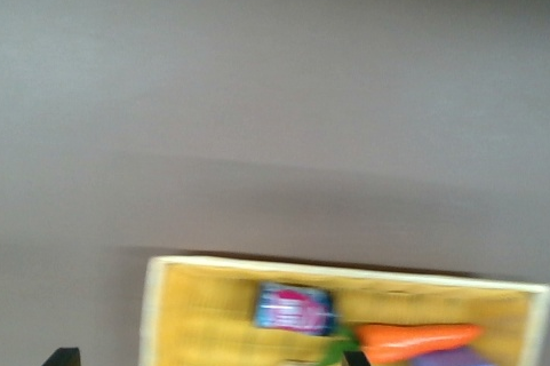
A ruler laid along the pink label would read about 3.2 inches.
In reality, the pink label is 1.7 inches wide.
